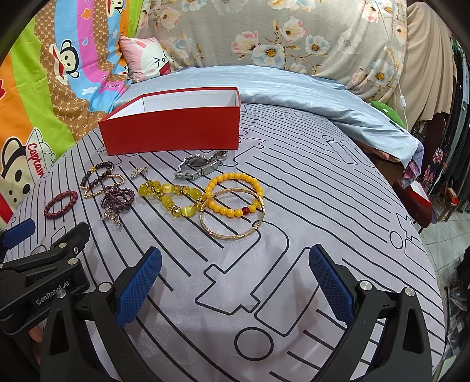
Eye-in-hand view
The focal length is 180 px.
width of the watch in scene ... 1.1 in
